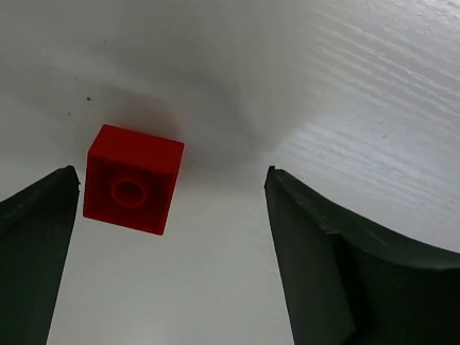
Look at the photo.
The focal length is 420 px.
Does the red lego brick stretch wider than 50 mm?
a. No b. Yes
a. No

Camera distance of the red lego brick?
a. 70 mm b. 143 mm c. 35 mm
b. 143 mm

